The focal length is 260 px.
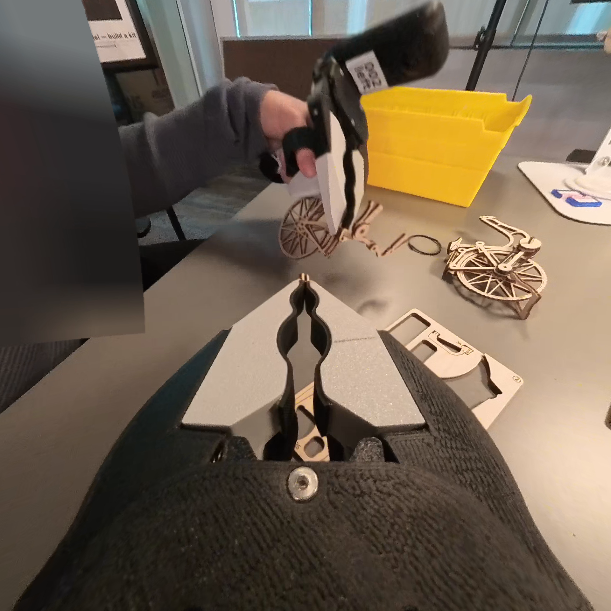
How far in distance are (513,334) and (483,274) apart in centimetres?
6.3

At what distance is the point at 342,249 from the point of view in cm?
29.8

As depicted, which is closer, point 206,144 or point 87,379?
point 87,379

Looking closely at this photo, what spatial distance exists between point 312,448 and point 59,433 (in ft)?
0.53

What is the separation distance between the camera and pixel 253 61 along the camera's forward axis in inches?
91.76

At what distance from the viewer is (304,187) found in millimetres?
240

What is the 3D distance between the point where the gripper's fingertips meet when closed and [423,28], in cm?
21.6

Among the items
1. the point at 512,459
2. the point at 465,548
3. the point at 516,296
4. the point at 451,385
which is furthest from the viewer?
the point at 516,296

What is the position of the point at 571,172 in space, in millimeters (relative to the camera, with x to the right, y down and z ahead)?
(454, -228, 438)

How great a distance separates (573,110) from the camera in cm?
187.0

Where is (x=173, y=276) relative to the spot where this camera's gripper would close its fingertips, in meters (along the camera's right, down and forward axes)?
(-0.137, -0.017, 0.113)

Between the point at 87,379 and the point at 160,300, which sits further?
the point at 160,300

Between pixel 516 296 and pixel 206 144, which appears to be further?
pixel 206 144

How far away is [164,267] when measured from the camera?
383 mm

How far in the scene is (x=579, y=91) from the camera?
180.5cm

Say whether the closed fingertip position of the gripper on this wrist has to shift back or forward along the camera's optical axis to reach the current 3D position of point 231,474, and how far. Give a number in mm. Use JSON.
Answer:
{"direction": "back", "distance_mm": 102}

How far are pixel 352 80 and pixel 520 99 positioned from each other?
2.67m

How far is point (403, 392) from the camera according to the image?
0.239 ft

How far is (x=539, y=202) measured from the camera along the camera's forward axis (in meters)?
0.37

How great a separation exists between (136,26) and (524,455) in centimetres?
112.6

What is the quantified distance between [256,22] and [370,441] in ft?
11.47

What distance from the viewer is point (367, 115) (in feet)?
1.14

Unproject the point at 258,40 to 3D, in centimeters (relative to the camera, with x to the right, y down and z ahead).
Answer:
(-41.0, -231.7, 223.9)

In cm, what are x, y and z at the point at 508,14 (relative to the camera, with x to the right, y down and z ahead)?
(136.9, -197.0, 173.3)

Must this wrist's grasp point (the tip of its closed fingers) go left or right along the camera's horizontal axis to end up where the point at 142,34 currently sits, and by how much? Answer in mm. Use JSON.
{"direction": "left", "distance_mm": 435}

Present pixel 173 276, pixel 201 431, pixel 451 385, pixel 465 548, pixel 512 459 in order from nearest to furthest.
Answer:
1. pixel 465 548
2. pixel 201 431
3. pixel 512 459
4. pixel 451 385
5. pixel 173 276

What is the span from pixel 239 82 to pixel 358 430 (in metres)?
0.32
